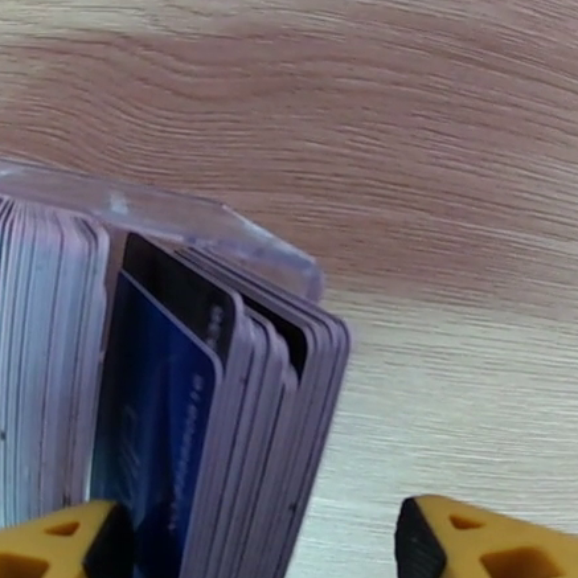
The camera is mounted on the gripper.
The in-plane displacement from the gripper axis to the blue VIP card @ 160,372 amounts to 17mm to the left and 31mm up.
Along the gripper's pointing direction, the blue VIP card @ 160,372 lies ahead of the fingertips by 7mm.
